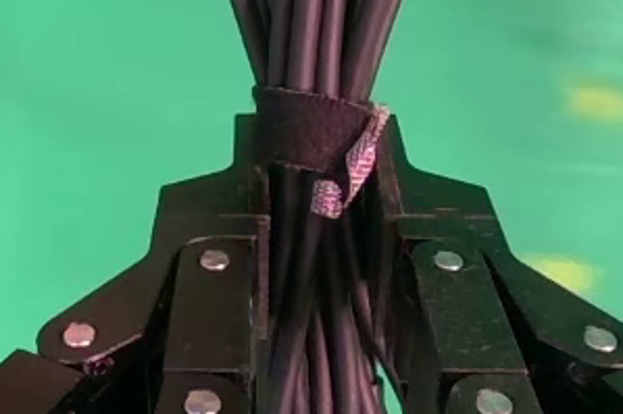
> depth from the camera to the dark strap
140 mm
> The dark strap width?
16 mm
